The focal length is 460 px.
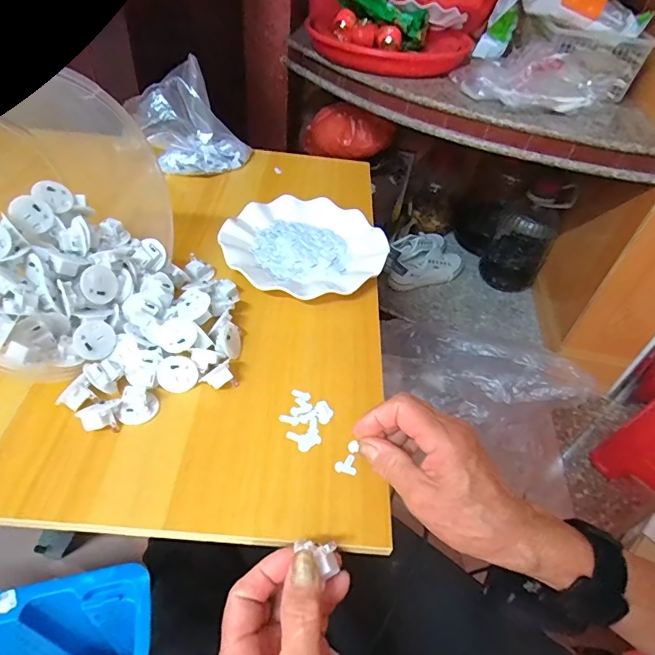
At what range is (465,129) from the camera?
0.873m

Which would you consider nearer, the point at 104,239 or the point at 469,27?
the point at 104,239

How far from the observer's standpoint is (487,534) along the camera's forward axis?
0.285m

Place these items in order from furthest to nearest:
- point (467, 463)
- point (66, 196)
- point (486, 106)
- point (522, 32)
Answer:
1. point (522, 32)
2. point (486, 106)
3. point (66, 196)
4. point (467, 463)

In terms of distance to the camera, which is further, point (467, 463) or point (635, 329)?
point (635, 329)

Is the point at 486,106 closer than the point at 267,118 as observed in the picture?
Yes

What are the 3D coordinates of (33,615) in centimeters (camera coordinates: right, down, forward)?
(-30.7, 30.1, 48.1)

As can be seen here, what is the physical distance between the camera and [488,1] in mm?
1163

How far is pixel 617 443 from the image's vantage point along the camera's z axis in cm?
98.3

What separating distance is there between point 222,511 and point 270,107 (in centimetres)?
114.7

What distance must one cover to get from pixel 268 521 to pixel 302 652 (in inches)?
3.74

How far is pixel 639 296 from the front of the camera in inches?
40.94

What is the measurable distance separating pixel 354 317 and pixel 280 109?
0.949 metres

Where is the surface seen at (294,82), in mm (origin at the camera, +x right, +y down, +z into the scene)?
(-94, -692, 1298)

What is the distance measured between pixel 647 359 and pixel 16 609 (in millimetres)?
1297

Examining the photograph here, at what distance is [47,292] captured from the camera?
1.244 feet

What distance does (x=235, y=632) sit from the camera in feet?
0.884

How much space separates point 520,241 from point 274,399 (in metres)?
1.065

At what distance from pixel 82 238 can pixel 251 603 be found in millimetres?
331

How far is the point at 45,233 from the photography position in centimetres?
41.3

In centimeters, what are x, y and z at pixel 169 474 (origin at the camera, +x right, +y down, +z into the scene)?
(-11.7, 10.9, 34.0)

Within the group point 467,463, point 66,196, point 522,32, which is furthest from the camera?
point 522,32

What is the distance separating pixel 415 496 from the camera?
11.93 inches
